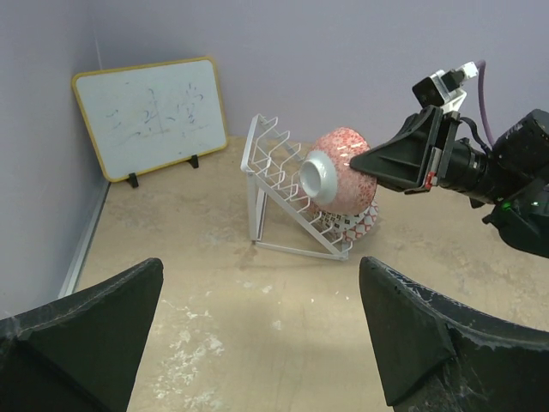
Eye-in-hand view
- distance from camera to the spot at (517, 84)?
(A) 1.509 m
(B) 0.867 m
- B
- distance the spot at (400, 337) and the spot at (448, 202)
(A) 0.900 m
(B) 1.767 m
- A
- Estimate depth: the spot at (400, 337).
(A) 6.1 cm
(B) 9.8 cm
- B
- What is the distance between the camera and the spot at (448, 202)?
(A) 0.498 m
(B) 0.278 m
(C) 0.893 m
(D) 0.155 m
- C
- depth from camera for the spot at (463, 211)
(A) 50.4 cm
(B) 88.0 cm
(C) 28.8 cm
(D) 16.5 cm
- B
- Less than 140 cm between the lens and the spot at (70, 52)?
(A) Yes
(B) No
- A
